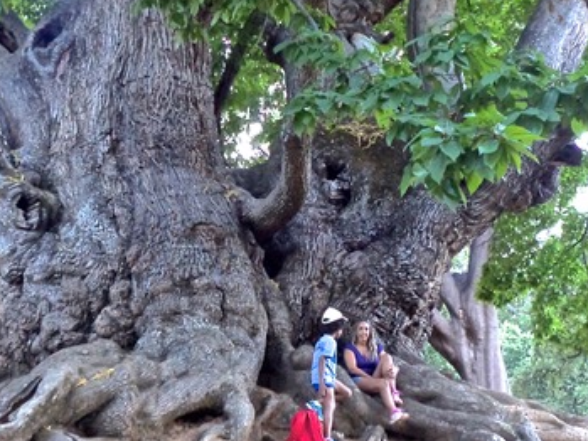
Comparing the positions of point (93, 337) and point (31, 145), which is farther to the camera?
point (31, 145)

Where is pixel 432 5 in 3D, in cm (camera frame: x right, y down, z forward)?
(133, -208, 848)

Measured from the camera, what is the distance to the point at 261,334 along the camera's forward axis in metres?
6.35

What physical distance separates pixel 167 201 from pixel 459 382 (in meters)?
2.63

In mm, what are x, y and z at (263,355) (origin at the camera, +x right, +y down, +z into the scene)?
(-225, 1000, 6372)

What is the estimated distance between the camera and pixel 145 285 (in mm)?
6229

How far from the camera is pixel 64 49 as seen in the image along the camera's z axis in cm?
792

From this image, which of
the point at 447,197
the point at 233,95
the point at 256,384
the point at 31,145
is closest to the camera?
the point at 447,197

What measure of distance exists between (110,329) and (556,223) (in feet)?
25.6

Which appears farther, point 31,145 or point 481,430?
point 31,145

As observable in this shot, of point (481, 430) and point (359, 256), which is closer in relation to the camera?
point (481, 430)

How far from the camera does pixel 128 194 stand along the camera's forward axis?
22.2ft

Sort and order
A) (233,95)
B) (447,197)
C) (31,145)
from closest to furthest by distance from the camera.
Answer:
(447,197) → (31,145) → (233,95)

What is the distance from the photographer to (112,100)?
734 centimetres

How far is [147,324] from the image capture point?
6044mm

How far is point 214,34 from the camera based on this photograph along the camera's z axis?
759 centimetres

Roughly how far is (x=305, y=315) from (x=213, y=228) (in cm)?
111

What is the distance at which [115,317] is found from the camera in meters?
6.11

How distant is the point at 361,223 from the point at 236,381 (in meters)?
2.36

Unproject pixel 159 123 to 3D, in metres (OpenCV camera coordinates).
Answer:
(-1.14, -0.82, 7.32)

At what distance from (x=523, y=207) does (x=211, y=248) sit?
9.83 ft

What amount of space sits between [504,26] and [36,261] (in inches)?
283

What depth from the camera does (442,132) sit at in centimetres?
365
